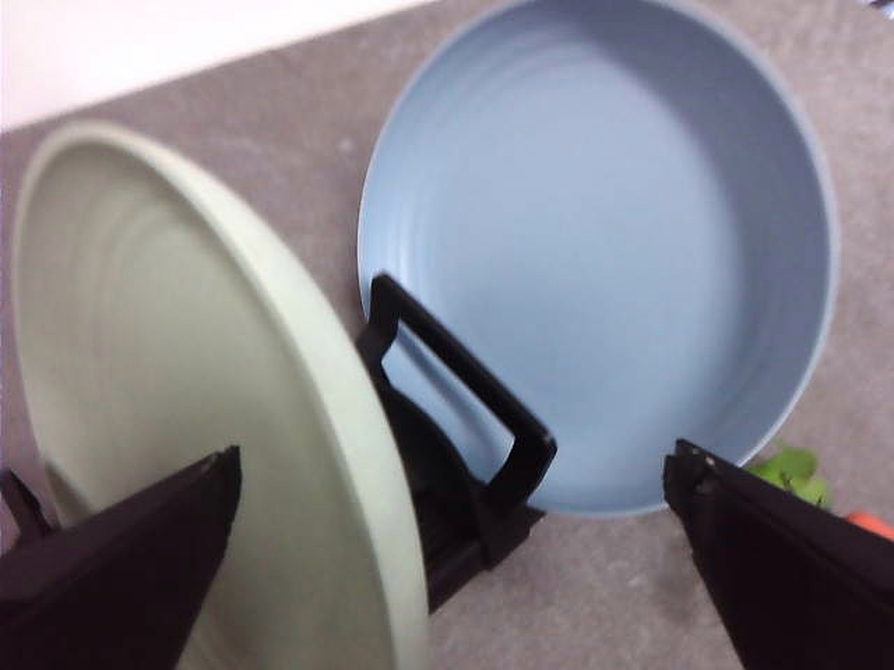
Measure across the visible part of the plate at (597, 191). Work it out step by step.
True size ~ 19.4 cm
Edges: (447, 45), (774, 431)
Apparent size = sqrt((774 - 447)**2 + (431 - 45)**2) = 506 px
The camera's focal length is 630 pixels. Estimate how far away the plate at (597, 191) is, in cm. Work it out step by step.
Depth = focal length * true size / apparent size = 630 * 19.4 / 506 = 24.2 cm
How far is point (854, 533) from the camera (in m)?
0.07
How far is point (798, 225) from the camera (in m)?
0.20
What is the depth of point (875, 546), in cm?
7.1
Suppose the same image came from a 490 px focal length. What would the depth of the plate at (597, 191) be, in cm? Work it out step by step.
Depth = focal length * true size / apparent size = 490 * 19.4 / 506 = 18.8 cm
